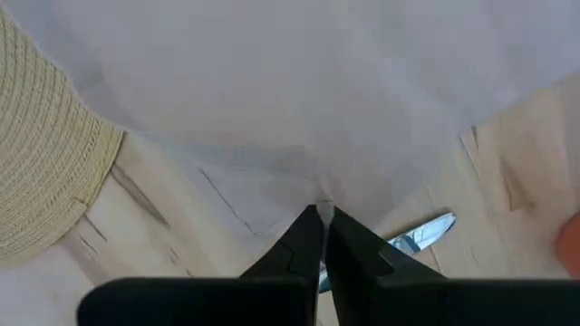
Find the depth of the surface at (519, 46).
About 148 mm
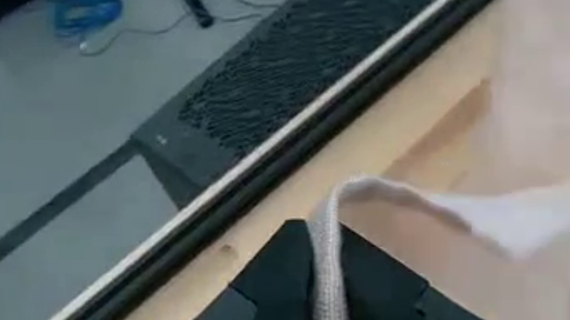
Find the depth of the surface at (89, 159).
About 1623 mm
